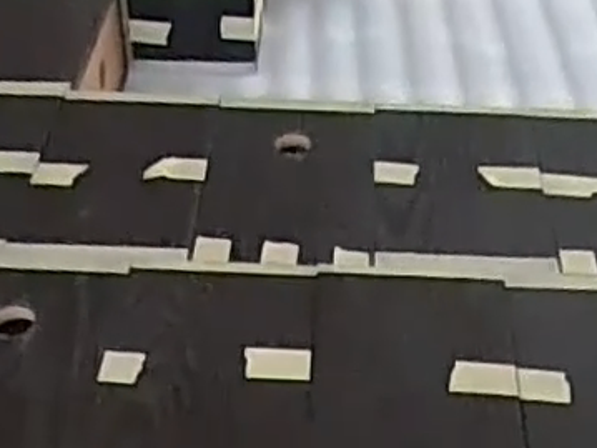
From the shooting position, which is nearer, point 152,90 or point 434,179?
point 434,179

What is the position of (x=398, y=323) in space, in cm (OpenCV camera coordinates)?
(6.9, 6.8, 74.4)

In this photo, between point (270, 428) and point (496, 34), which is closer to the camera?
point (270, 428)

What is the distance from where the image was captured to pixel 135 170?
34.90 inches

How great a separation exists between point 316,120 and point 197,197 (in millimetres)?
150

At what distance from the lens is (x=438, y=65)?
1.244 meters

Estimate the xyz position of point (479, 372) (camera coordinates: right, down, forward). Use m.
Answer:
(0.119, 0.097, 0.710)

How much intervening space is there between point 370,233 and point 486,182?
127mm

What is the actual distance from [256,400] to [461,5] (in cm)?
80.4

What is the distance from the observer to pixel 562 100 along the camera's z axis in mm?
1190

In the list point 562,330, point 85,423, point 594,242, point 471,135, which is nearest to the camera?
point 85,423

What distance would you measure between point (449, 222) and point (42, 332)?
313 millimetres

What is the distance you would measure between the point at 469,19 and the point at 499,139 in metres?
0.444

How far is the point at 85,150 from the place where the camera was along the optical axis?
90.4 centimetres

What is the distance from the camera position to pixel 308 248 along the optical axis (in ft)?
2.649

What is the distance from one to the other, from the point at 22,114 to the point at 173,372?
0.341 metres

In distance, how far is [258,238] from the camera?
2.666 ft

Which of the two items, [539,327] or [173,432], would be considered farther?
[539,327]

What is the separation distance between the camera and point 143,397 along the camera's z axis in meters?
0.691

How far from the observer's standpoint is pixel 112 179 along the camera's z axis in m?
0.878

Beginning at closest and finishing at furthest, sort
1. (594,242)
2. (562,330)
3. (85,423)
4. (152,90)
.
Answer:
1. (85,423)
2. (562,330)
3. (594,242)
4. (152,90)

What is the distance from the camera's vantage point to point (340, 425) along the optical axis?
2.237ft

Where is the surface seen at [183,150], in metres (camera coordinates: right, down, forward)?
(-0.095, -0.061, 0.906)
